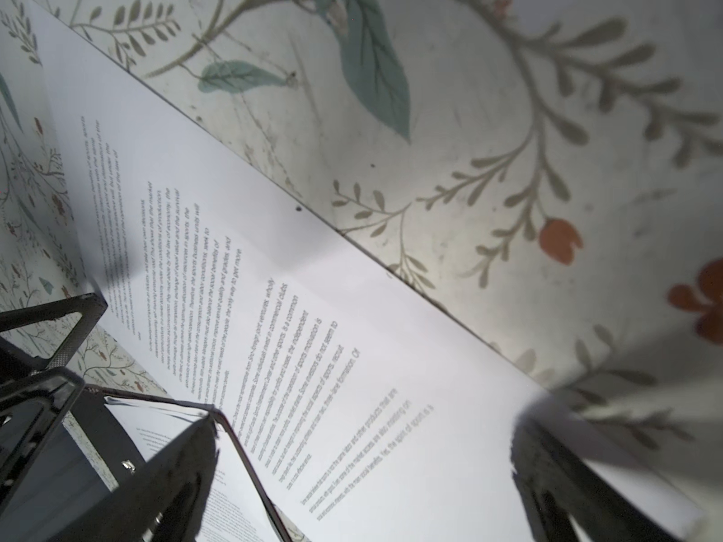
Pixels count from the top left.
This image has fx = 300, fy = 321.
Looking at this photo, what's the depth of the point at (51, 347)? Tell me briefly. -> It's 39.6 centimeters away.
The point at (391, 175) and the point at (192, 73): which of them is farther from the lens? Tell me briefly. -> The point at (192, 73), it's more distant.
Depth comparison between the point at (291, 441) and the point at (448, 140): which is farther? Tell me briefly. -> I think the point at (291, 441).
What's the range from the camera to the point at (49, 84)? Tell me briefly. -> Depth: 15.5 centimeters.
